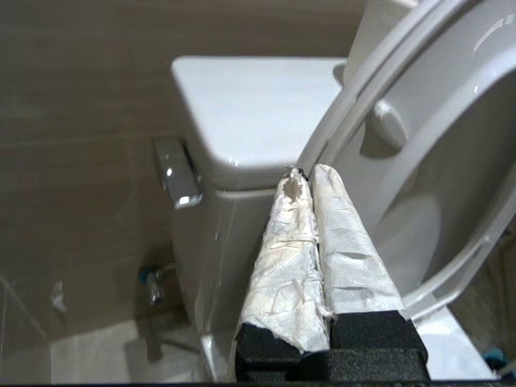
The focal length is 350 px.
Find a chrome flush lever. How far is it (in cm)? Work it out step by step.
Pixel: (178, 174)
Opposite edges: (161, 177), (190, 166)
Span in the image = √((190 − 161)² + (177 − 166)²) = 31 px
Physical span ≈ 2.6 cm
Distance = focal length × physical span / span in the image = 350 × 2.6 / 31 = 29.4 cm
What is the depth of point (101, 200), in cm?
57.5
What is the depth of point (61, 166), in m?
0.501
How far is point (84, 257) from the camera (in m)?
0.660
